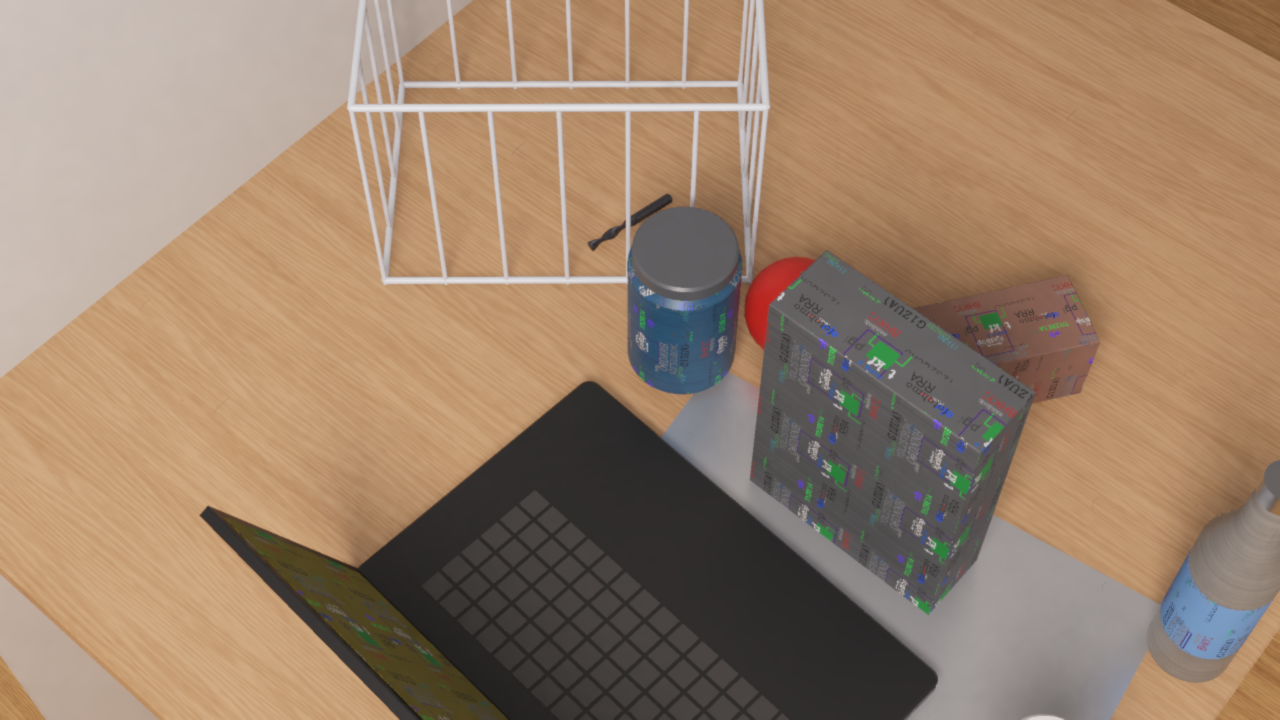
camera range to the jar at x=683, y=299 (feet): 4.2
larger camera distance pixel x=458, y=71 or the box at x=883, y=429: pixel x=458, y=71
lens-to-laptop at x=591, y=594 distance (feet): 4.2
pixel x=644, y=374 depth estimate (feet): 4.5
camera range to pixel x=1084, y=338 (feet): 4.3
measured depth of pixel x=881, y=540 (feet): 4.1
